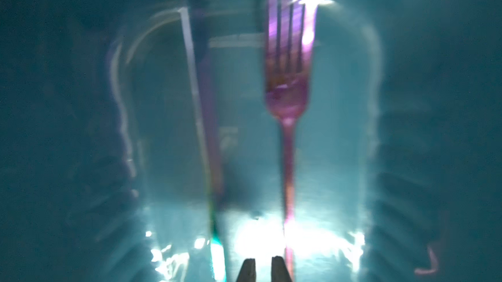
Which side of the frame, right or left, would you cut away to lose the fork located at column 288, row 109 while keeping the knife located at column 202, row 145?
right

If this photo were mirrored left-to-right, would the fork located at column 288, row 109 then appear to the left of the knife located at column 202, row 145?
yes

